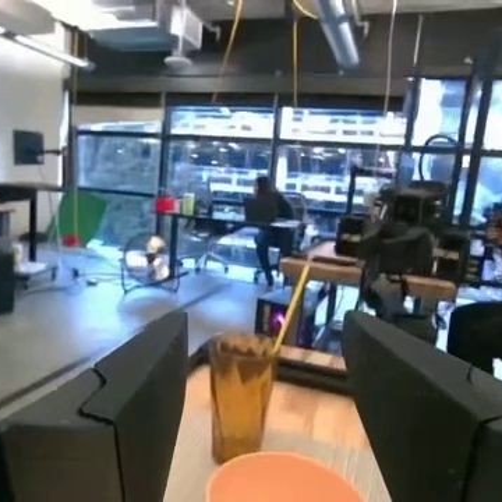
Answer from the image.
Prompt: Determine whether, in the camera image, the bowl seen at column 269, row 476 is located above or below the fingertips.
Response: Below.

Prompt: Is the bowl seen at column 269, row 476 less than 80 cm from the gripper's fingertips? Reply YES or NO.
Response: YES.

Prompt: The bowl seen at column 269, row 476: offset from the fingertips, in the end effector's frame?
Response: Right by 3.3 cm, down by 32.6 cm, forward by 26.9 cm.

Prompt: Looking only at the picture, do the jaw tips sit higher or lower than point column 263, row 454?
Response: Higher.

